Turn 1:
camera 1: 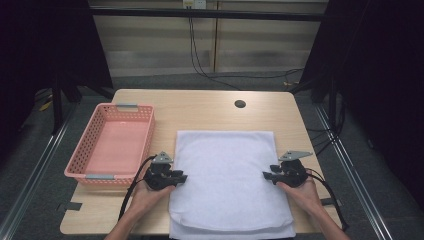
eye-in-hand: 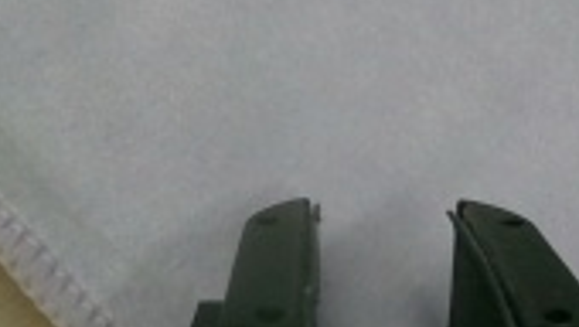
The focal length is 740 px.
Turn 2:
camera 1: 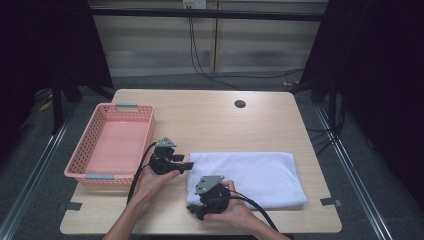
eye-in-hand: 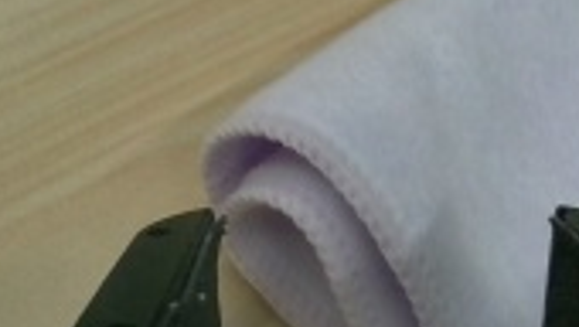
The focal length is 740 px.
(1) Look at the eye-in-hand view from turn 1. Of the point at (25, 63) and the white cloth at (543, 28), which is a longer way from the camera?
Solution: The white cloth at (543, 28) is further.
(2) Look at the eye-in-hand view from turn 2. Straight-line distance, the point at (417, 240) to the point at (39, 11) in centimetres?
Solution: Straight line: 10.2 centimeters.
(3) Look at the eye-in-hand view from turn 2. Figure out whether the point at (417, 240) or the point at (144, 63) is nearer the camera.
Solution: The point at (417, 240) is in front.
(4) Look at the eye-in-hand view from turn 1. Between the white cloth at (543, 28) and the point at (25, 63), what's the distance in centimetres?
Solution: Roughly 10.9 centimeters in a straight line.
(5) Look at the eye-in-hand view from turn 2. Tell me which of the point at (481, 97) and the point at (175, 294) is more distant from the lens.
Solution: The point at (481, 97) is further.
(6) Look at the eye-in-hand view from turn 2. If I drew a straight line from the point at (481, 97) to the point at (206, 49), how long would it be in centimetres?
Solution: 6.1 centimeters
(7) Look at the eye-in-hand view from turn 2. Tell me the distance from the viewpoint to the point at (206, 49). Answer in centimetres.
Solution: Estimated at 16.8 centimeters.
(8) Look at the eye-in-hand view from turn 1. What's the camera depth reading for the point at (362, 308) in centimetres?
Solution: It's 10.6 centimeters away.
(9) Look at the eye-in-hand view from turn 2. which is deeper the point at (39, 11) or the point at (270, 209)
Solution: The point at (39, 11) sits farther back.
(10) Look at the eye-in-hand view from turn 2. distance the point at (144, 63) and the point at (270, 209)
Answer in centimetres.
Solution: Around 6.0 centimeters.
